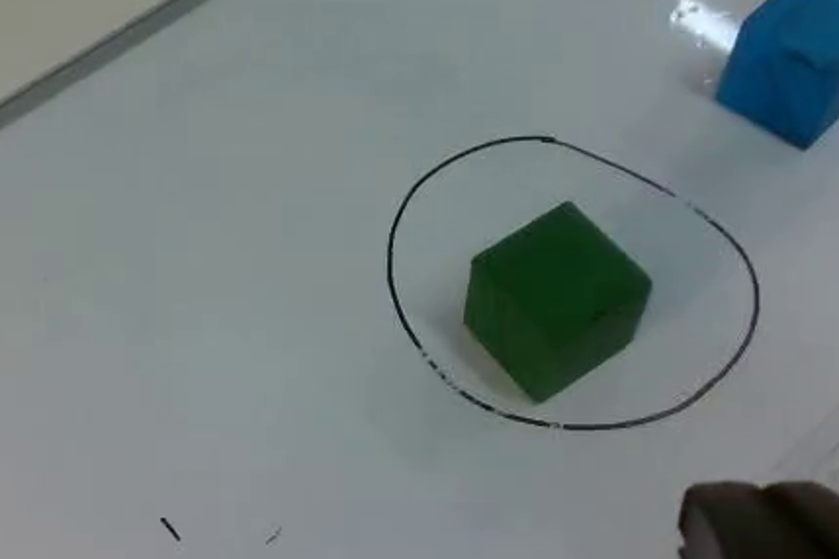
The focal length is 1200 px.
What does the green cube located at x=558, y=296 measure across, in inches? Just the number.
2.7

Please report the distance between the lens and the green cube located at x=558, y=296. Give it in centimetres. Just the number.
45.6

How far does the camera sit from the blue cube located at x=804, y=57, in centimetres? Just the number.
52.2

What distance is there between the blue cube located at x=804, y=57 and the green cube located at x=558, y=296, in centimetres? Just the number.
17.0

